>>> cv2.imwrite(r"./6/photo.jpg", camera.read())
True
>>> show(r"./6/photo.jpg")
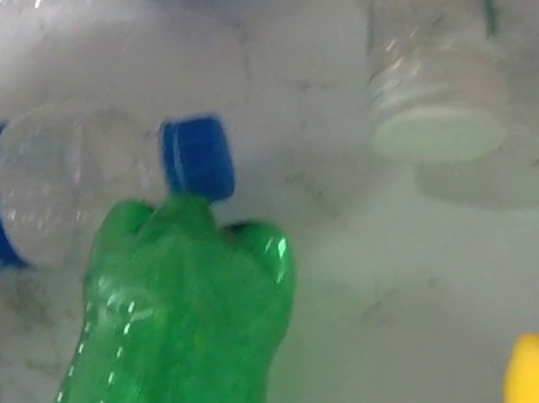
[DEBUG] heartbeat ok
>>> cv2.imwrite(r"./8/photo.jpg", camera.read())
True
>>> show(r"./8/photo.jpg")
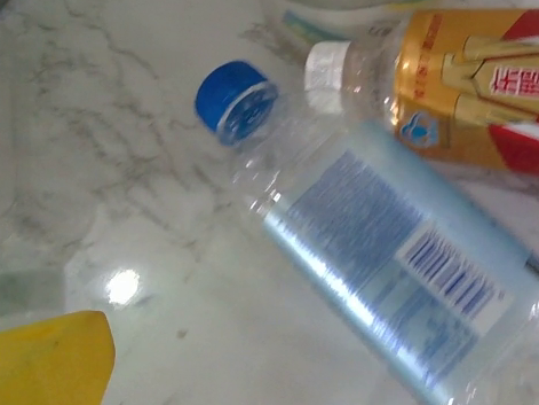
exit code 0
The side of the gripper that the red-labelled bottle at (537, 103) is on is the right.
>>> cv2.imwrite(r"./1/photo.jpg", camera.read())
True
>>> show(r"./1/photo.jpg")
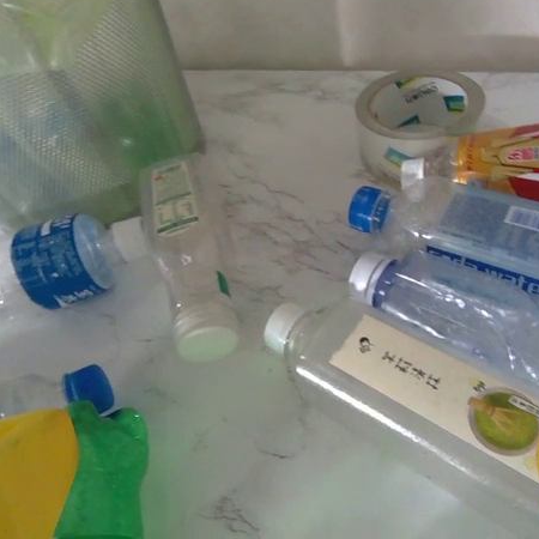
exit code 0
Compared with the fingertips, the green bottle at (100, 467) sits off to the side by 10 centimetres to the left.
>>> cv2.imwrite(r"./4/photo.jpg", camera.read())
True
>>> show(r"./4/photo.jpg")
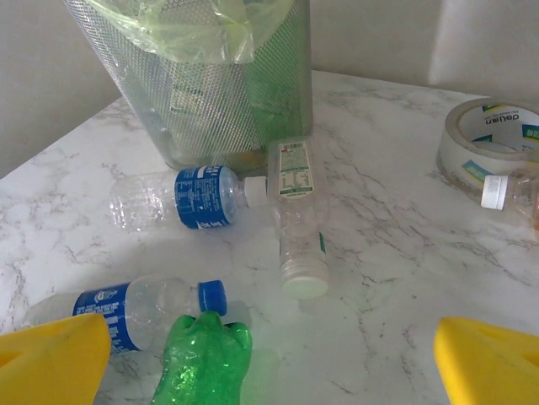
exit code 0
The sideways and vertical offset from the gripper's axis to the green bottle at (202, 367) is 4 centimetres to the left and 11 centimetres down.
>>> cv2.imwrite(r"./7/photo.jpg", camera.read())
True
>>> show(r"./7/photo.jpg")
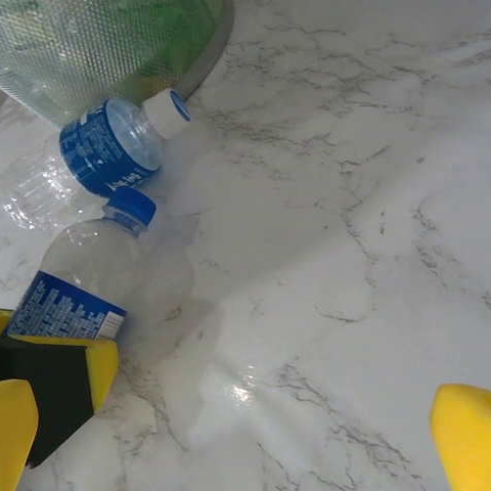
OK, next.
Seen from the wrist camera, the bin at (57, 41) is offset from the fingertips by 12 centimetres to the left.
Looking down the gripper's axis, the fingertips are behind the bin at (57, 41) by 24 centimetres.
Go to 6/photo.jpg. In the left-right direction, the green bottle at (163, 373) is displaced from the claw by 1 centimetre to the left.
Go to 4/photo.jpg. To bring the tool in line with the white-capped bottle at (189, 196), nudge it left.
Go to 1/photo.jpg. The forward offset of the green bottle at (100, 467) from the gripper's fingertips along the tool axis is 10 centimetres.
